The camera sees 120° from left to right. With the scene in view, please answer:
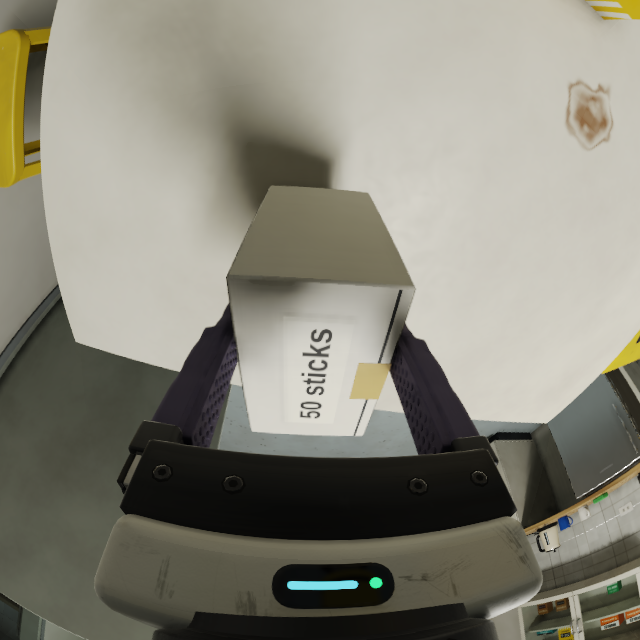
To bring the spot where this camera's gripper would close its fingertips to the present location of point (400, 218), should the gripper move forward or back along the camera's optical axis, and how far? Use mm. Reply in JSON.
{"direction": "forward", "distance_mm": 102}

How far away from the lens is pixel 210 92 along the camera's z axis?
19.1 cm

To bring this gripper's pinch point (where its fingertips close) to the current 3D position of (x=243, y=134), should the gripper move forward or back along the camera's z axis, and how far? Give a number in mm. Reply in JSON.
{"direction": "forward", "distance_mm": 50}

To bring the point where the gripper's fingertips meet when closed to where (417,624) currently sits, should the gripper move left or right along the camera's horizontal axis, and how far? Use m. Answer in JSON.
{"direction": "right", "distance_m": 0.016}

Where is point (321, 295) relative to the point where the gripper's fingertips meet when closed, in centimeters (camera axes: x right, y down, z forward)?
(0.4, -0.6, -5.9)

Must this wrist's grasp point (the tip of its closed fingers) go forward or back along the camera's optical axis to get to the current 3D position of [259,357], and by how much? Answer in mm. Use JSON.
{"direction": "back", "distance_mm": 38}

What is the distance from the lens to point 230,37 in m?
0.160

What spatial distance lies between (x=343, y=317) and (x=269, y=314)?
2.8 cm

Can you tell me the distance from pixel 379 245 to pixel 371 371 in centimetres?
5.7

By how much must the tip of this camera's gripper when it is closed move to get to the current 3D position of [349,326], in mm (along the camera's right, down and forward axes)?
(15, 6, -50)

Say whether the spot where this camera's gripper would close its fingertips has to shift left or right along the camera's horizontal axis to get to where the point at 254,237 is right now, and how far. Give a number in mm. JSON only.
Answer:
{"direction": "left", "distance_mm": 26}

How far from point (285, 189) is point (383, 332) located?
0.123 metres

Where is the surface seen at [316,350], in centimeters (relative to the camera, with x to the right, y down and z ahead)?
(-0.1, 1.3, 12.7)

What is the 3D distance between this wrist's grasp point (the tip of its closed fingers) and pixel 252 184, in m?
0.152

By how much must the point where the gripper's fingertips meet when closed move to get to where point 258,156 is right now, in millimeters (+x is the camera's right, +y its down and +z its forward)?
(-49, -136, 63)

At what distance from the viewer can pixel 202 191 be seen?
0.249 metres

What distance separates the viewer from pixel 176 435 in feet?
0.230

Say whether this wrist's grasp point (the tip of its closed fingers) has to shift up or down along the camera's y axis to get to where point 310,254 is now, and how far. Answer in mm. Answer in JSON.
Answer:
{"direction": "up", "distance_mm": 23}

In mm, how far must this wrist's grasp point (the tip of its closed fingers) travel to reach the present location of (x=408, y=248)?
167

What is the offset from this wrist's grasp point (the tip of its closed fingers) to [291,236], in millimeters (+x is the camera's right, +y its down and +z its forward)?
(-10, -34, -37)
